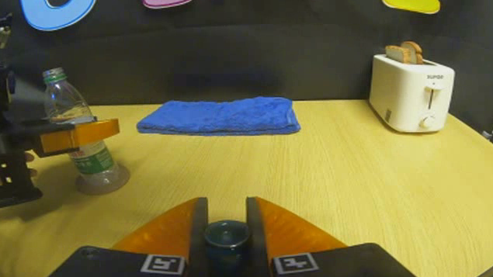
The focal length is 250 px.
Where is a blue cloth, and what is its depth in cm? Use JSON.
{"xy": [249, 117], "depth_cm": 54.3}
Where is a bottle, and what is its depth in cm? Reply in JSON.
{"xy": [104, 175], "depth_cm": 35.2}
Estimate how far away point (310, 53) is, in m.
0.561
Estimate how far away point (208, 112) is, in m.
0.600
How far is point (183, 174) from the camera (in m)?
0.390
